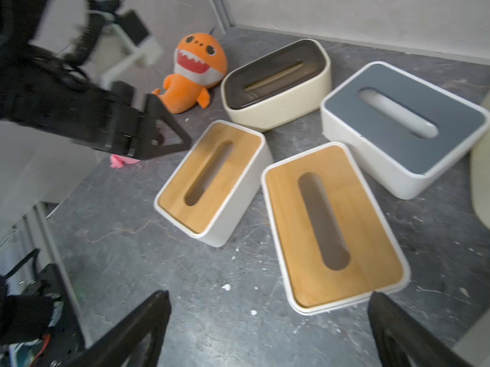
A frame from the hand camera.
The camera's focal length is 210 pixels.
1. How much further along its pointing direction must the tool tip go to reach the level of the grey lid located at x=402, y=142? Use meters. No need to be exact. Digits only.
0.19
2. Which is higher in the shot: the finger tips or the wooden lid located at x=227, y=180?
the wooden lid located at x=227, y=180
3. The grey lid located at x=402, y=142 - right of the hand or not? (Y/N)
Y
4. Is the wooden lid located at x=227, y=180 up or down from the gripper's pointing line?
down
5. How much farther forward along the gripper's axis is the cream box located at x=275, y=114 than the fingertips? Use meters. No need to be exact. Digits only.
0.32
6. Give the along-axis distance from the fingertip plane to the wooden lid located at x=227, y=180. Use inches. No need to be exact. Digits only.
9
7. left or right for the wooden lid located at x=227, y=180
left
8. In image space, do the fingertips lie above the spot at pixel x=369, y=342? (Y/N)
Y
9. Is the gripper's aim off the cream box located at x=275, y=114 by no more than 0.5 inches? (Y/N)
N
